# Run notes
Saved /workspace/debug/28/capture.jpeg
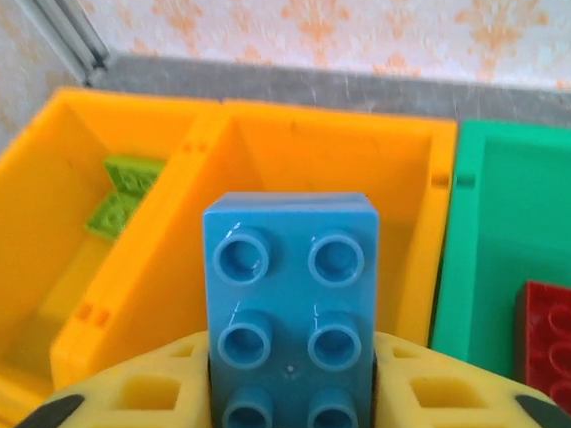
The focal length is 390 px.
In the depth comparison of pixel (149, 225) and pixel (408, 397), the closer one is pixel (408, 397).
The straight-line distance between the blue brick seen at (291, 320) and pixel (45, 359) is 225 millimetres.
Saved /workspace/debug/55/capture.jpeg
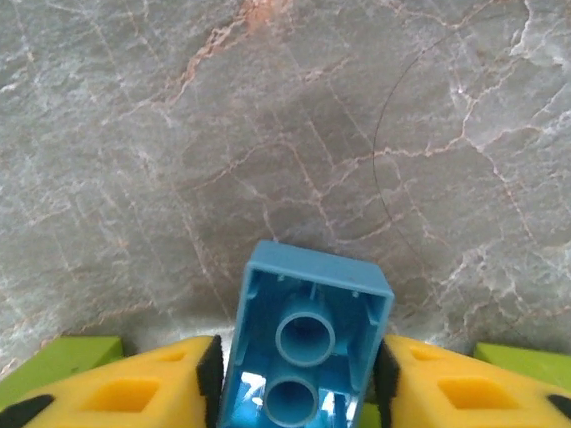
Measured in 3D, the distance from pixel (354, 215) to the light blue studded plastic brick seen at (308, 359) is 39 millimetres.
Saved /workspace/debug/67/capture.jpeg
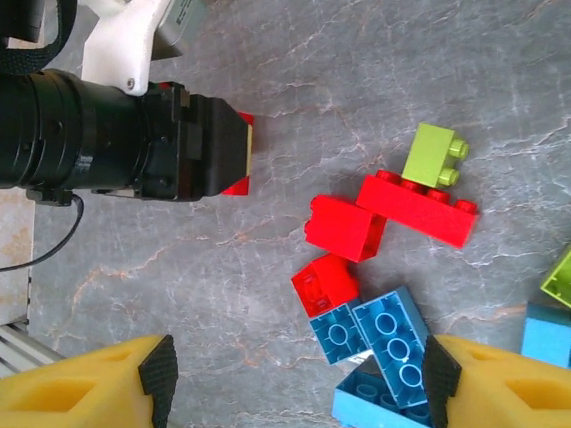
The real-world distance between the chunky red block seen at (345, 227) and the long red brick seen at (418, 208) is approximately 45 millimetres.
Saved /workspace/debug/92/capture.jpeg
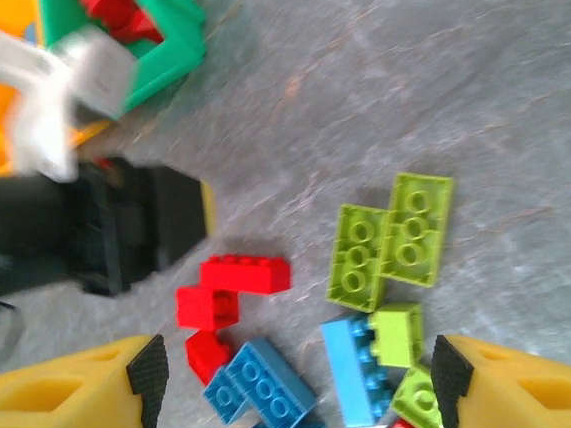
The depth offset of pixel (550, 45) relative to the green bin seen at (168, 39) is -91 millimetres.
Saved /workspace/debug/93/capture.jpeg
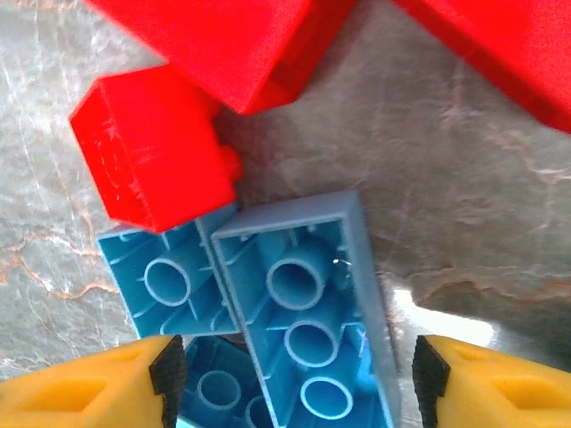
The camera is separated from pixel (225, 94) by 70 millimetres.
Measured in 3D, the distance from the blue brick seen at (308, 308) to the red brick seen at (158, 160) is 48 millimetres.
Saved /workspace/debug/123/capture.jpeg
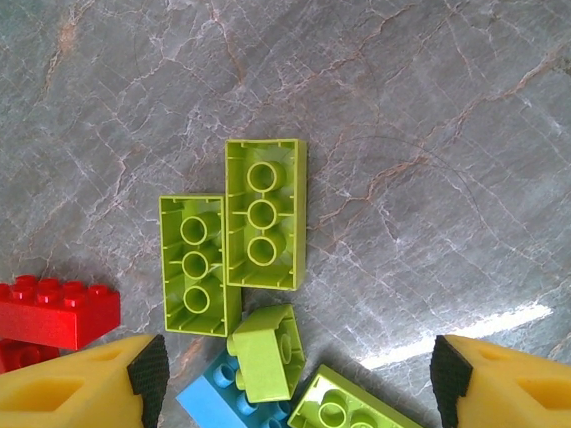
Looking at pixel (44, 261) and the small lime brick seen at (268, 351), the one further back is pixel (44, 261).
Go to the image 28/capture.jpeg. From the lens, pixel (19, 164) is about 227 millimetres away.
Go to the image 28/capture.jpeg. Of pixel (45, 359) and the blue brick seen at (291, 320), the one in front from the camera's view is the blue brick seen at (291, 320).
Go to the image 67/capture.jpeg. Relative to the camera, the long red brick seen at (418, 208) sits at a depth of 211 millimetres.
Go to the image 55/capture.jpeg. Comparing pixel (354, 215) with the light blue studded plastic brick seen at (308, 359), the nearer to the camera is the light blue studded plastic brick seen at (308, 359).
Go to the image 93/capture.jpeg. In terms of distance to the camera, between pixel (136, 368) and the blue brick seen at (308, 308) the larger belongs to the blue brick seen at (308, 308).
